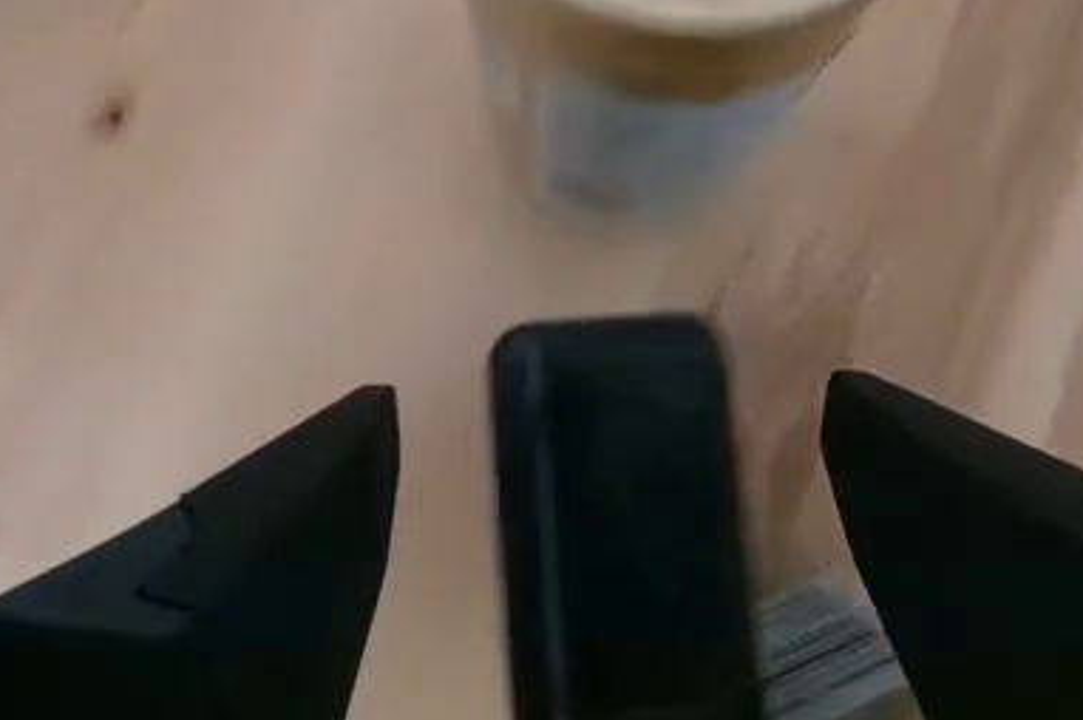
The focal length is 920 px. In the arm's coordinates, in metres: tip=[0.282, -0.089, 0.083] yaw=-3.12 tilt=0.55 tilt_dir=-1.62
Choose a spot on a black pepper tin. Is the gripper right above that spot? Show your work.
Black pepper tin: at (613, 525)
Spot straight below the gripper: (599, 424)
Error right in the picture ≈ 0.002 m
Error up in the picture ≈ -0.012 m
Picture right, in the arm's axes = (cos(yaw), sin(yaw)) = (cos(-3.12), sin(-3.12)) = (-1.000, -0.022)
Picture up, in the arm's axes = (-sin(yaw), cos(yaw)) = (0.022, -1.000)
Move = error right * picture right + error up * picture up = 0.002 * (-1.000, -0.022) + (-0.012) * (0.022, -1.000) = (-0.002, 0.012) m
Goal = tip + move = (0.282, -0.089) + (-0.002, 0.012) = (0.280, -0.077) m
Distance to move = sqrt((-0.002)^2 + 0.012^2) = 0.012 m
Lined up (within 0.02 m)? 0.012 < 0.02, so yes
